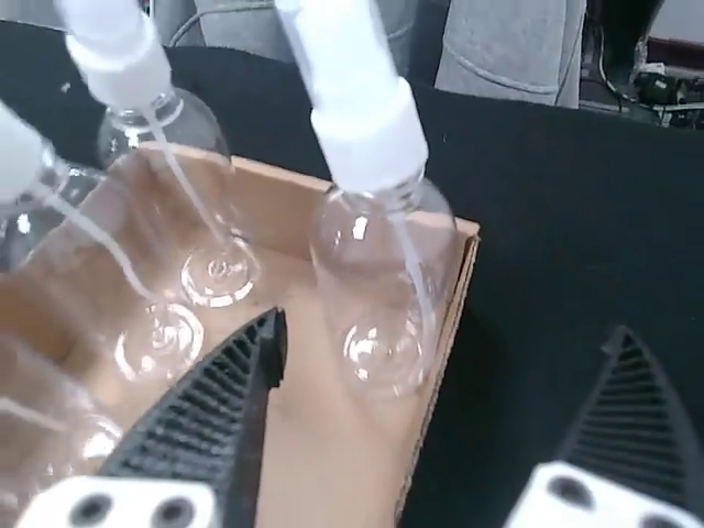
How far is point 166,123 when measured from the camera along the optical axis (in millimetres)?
164

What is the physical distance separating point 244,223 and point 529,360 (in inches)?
5.56

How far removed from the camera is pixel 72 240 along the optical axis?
14.7cm

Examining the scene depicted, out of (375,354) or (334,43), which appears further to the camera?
(375,354)

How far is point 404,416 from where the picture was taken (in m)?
0.197

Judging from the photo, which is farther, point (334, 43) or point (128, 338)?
point (128, 338)

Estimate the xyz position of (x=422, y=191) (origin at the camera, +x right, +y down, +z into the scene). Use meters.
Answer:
(0.021, -0.018, 0.134)

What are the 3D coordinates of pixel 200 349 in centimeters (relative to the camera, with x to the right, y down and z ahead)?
(-6.3, 3.9, 21.7)

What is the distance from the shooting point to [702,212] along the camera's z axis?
254 millimetres

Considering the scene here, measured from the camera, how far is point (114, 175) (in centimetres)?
15.9

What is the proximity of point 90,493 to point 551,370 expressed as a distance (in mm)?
183

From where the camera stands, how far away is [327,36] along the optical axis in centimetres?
10.0

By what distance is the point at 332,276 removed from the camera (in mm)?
152

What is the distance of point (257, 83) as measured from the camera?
13.10 inches

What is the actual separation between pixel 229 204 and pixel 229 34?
0.328 meters

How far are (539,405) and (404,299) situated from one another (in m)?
0.087

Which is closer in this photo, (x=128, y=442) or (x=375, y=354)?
(x=128, y=442)

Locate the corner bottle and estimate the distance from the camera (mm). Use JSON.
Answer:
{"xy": [380, 253], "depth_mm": 139}
